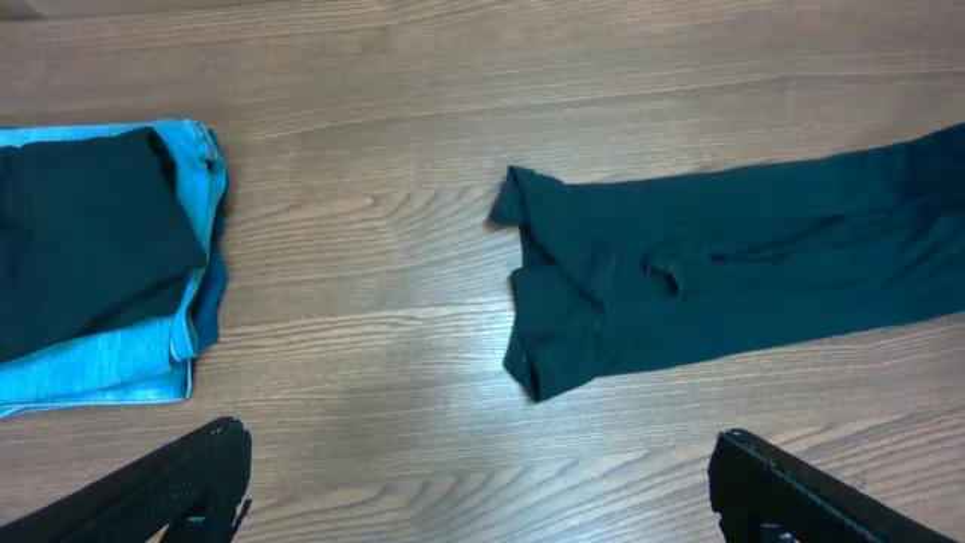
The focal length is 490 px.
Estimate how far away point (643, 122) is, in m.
0.55
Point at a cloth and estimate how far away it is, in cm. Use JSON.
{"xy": [118, 367], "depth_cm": 40.5}
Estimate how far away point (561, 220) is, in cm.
50.6
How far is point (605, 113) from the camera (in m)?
0.55
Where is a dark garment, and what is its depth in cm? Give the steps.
Location: (101, 251)
Edges: (80, 140), (105, 328)
Span in pixels = √((105 - 80)² + (328 - 140)²) = 190 px
Physical span ≈ 15.1 cm
Depth = focal length · physical span / span in pixels = 490 · 15.1 / 190 = 38.9 cm
